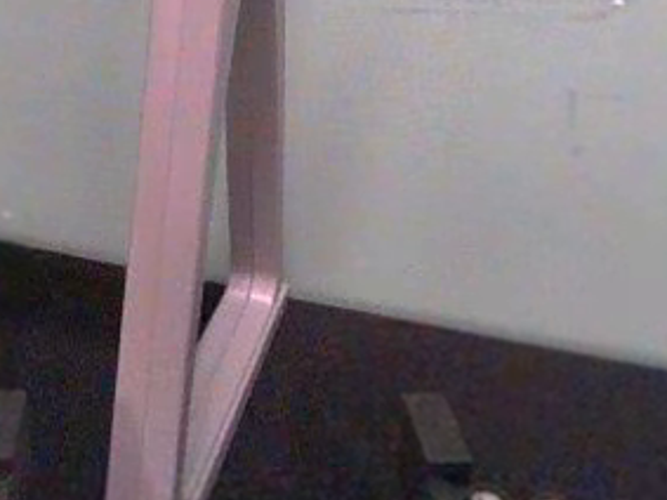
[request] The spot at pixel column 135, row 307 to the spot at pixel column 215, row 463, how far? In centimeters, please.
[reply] They're about 8.3 centimeters apart.
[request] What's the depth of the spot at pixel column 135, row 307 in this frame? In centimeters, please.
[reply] Looks like 26.9 centimeters.
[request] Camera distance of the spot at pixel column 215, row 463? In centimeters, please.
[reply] Roughly 32.8 centimeters.
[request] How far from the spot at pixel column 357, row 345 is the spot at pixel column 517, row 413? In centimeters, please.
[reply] Roughly 7.0 centimeters.
